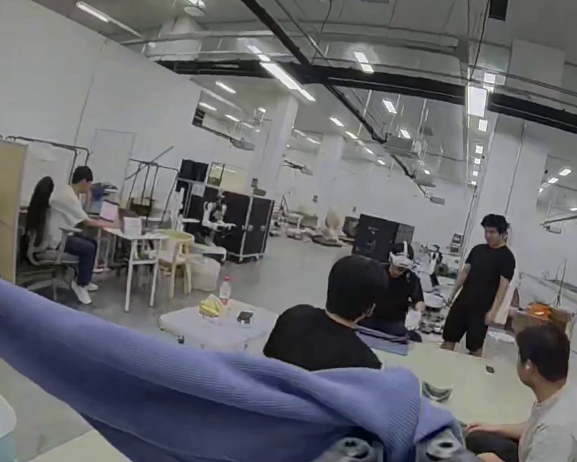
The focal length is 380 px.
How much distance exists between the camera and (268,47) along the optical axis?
7.12 metres

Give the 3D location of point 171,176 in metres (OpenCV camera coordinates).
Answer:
(-1.927, -0.867, 6.105)

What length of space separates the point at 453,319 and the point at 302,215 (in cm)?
540.1

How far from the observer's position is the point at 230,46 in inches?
294.04

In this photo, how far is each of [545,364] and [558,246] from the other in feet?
20.90

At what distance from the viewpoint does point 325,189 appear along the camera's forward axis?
316.95 inches

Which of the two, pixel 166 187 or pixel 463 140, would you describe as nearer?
pixel 166 187

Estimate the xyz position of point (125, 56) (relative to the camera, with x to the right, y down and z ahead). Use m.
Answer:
(-2.607, -2.572, 5.224)

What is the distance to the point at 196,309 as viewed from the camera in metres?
2.01

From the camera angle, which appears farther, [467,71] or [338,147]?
[338,147]

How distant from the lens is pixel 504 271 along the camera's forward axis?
9.388 ft

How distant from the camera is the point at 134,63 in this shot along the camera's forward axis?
5.41 meters

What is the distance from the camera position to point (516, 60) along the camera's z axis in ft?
17.83

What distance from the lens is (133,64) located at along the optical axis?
5397 mm

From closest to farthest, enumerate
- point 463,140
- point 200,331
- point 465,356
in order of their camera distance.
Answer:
point 200,331 → point 465,356 → point 463,140

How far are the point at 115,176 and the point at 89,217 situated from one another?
1.24 m

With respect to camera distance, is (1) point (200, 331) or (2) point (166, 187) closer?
(1) point (200, 331)

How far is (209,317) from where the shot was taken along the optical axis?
193.9cm

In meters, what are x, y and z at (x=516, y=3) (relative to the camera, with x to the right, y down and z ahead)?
(3.236, -3.732, 4.554)

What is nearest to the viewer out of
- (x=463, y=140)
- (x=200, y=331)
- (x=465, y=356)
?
(x=200, y=331)

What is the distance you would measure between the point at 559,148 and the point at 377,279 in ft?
23.02

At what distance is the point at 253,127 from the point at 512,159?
5.43 m

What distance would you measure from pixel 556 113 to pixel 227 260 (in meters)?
6.13
